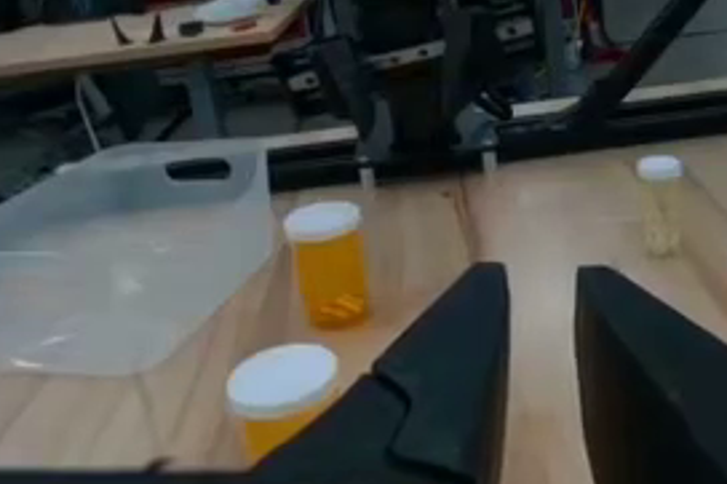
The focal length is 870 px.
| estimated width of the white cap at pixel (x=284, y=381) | 4.4 centimeters. |
